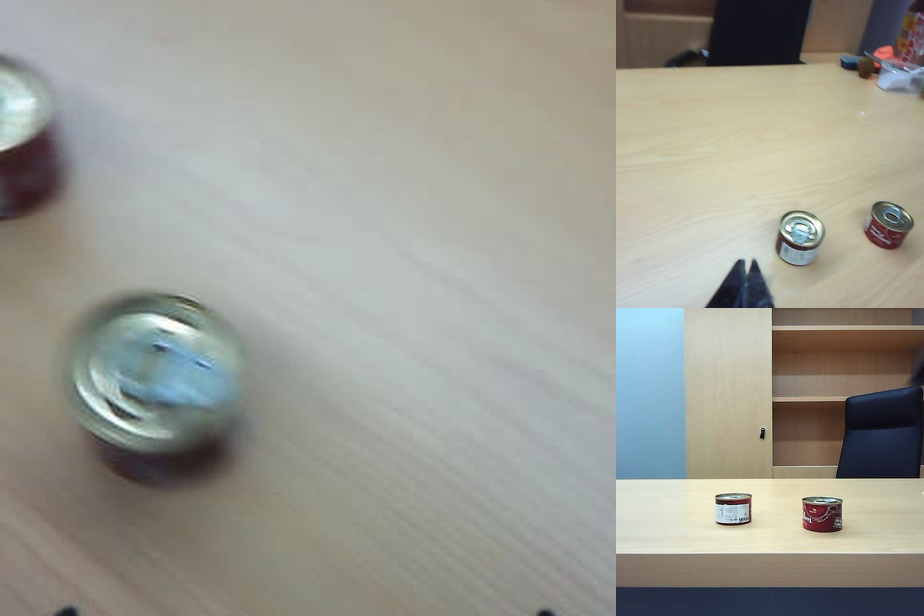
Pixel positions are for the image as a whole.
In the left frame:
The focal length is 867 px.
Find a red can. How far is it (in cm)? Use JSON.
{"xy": [157, 383], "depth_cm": 26.4}
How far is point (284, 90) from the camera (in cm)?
39.2
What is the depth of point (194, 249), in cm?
34.1
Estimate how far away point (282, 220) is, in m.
0.35
